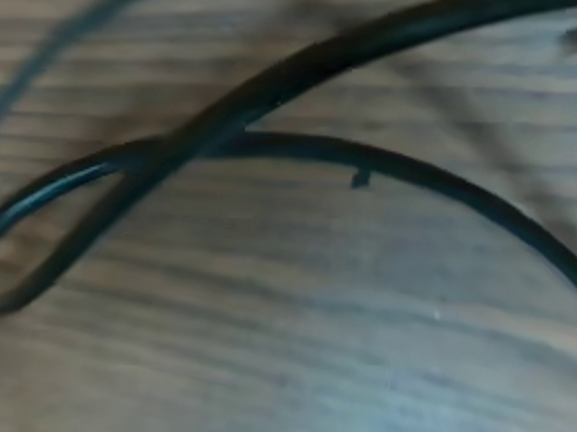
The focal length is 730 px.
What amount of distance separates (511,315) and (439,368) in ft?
0.07

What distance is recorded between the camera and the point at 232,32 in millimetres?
156

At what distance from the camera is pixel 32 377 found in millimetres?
192

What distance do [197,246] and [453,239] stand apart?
0.06 metres

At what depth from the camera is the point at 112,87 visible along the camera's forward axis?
16.4 cm

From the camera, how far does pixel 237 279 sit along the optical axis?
0.571ft

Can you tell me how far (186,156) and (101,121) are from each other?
2.2cm

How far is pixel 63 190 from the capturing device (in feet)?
0.57

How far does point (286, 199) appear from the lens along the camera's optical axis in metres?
0.17

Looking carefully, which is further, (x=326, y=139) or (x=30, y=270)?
(x=30, y=270)

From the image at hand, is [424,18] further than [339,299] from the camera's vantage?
No

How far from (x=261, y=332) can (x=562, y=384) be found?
7.0 cm

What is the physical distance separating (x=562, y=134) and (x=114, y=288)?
0.11 m

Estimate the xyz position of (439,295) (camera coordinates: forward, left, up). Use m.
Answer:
(0.168, -0.034, -0.018)

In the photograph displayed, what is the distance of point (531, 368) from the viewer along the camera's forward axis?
170mm

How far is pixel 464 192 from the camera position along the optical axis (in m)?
0.16

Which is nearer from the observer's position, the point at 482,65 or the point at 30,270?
the point at 482,65

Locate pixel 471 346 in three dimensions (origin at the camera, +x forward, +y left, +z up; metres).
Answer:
(0.170, -0.042, -0.030)

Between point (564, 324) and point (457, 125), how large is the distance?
51 millimetres

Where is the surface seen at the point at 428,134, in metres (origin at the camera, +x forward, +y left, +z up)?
(0.157, -0.030, 0.018)

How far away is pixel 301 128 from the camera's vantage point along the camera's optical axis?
0.16 m
